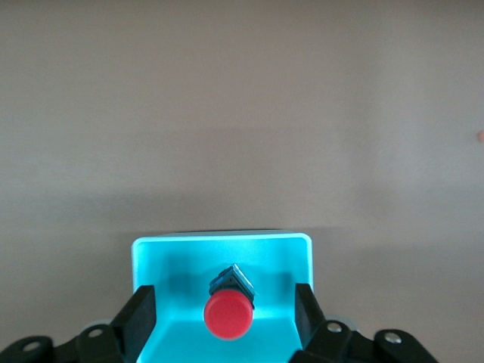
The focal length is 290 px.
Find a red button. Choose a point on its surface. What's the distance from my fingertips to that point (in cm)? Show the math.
Where the fingertips would meet: at (225, 295), depth ≈ 16.4 cm
Red button: at (228, 314), depth ≈ 22.2 cm
Forward = object depth − fingertip depth = 22.2 − 16.4 = 5.8 cm
Right of the fingertips ≈ -0.2 cm
Down from the fingertips ≈ 3.6 cm
Total distance = √(forward² + right² + down²) = √(5.8² + (-0.2)² + 3.6²) = 6.8 cm
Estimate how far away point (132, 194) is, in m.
0.302
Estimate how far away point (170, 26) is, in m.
0.301
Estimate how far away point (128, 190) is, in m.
0.302
